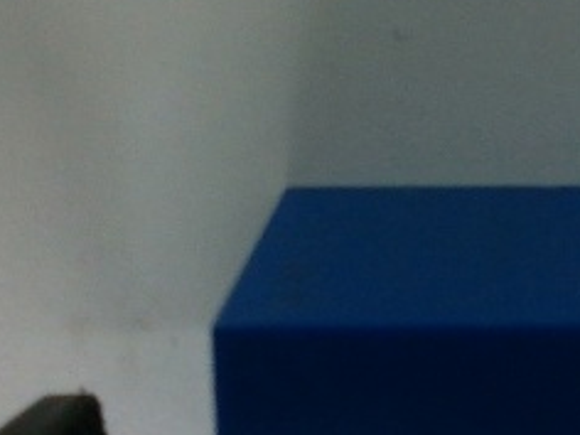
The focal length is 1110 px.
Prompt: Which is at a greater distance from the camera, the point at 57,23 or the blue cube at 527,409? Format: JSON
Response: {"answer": "point at 57,23"}

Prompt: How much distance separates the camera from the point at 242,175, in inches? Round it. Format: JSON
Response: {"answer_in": 5}

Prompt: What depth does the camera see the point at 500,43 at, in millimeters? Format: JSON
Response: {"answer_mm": 128}

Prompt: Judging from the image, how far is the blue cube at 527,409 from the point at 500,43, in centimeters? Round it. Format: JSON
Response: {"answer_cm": 5}

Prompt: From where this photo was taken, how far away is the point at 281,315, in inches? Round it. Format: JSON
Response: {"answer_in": 4}

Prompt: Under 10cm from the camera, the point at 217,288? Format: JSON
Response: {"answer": false}

